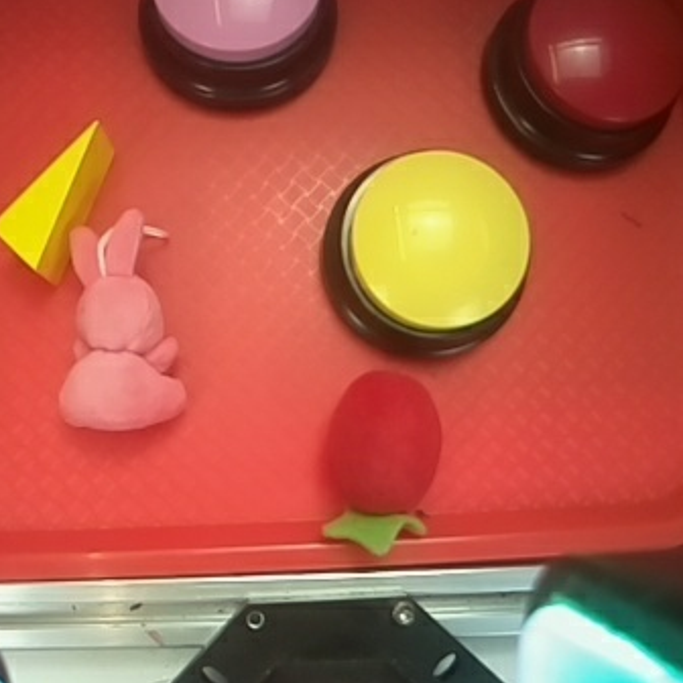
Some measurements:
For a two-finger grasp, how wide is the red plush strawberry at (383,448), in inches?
1.7 in
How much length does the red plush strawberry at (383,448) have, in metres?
0.067 m
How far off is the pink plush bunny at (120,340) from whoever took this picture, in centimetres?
25.5 cm
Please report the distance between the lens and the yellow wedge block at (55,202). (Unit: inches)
10.3 in
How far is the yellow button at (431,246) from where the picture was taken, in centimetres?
25.8 cm
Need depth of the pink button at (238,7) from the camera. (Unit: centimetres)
25.9 cm
